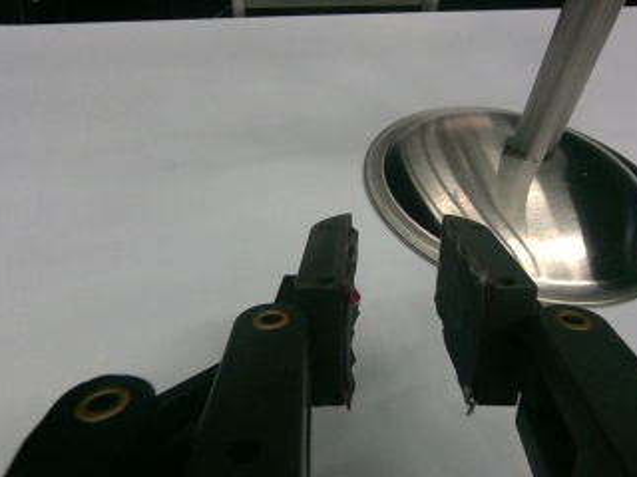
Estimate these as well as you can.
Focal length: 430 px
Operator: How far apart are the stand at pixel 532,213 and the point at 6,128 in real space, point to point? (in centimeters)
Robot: 25.1 cm
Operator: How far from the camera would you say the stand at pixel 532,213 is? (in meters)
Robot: 0.174 m
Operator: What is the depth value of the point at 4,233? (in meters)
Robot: 0.171 m
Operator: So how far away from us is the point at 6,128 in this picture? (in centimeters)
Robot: 22.4 cm
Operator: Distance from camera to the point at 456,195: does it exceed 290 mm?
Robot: nope
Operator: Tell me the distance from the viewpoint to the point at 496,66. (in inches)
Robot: 12.1 in
